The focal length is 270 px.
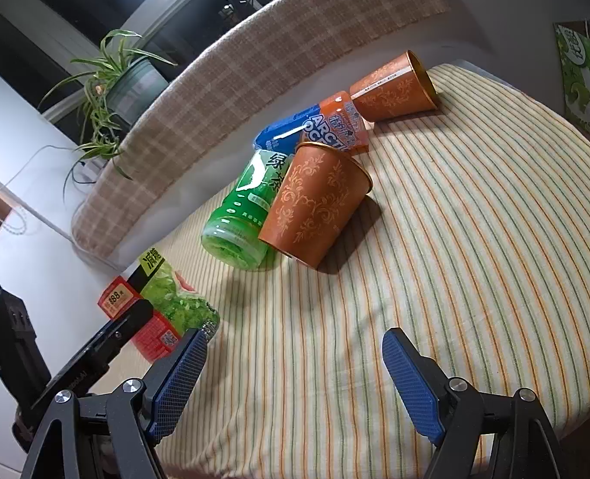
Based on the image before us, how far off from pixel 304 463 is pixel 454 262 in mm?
164

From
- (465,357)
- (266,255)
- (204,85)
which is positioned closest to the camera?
(465,357)

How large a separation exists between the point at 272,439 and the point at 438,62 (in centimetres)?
52.5

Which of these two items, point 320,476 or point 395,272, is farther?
point 395,272

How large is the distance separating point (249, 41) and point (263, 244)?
294 mm

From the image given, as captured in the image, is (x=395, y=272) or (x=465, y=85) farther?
(x=465, y=85)

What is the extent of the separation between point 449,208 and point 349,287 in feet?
0.318

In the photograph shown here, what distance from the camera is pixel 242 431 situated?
16.5 centimetres

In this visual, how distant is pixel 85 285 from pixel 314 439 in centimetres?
68.7

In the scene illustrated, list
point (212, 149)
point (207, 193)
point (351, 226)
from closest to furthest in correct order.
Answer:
1. point (351, 226)
2. point (212, 149)
3. point (207, 193)

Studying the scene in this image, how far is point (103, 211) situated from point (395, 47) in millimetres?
647

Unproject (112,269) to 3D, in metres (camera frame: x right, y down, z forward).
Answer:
(-0.519, 0.076, 0.624)

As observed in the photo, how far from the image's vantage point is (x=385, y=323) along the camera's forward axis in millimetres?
156

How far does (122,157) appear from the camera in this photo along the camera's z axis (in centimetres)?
40.2

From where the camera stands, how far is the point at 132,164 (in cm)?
41.7

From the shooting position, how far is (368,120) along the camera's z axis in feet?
0.911

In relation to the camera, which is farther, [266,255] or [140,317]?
[266,255]

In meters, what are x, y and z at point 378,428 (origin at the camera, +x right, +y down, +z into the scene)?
(0.049, 0.107, 0.118)

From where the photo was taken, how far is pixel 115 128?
1.076 ft

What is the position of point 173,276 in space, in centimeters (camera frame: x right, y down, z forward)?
(-10.2, 3.0, 20.6)

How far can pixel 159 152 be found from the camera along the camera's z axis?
0.412 m

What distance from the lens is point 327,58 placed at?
12.75 inches

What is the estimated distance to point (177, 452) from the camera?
0.599 ft
